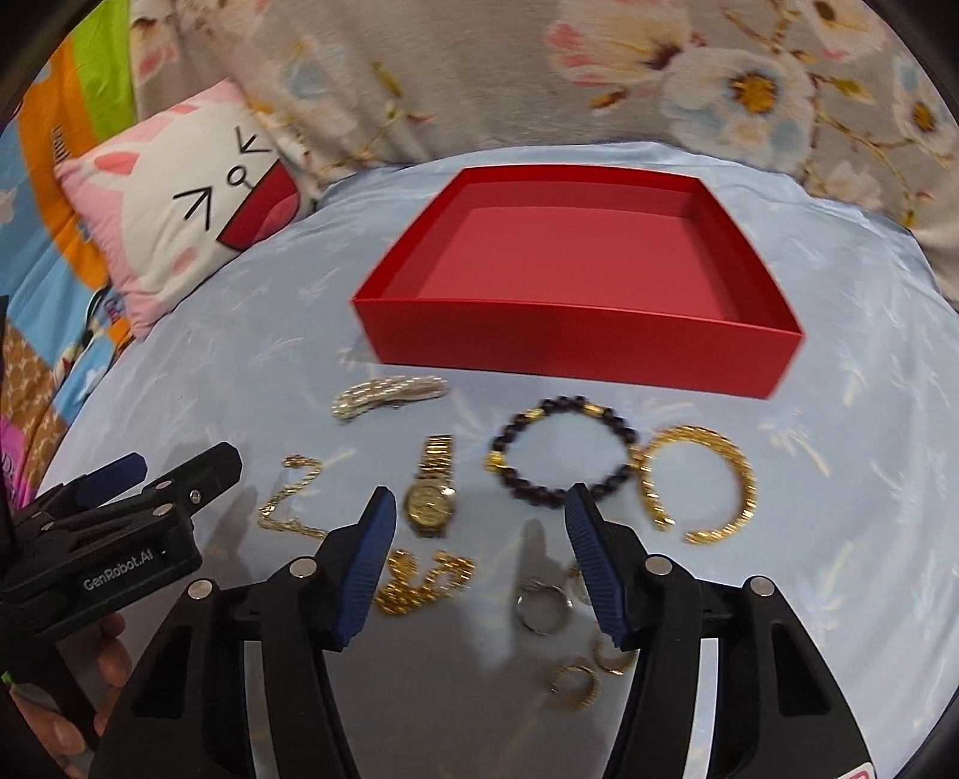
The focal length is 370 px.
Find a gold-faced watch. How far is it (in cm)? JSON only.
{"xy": [431, 496], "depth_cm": 15.0}
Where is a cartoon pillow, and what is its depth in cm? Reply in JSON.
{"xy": [187, 220], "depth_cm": 33.5}
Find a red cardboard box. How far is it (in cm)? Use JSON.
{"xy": [584, 271], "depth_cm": 25.9}
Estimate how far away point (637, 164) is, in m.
0.36
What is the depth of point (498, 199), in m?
0.34
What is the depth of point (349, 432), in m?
0.19
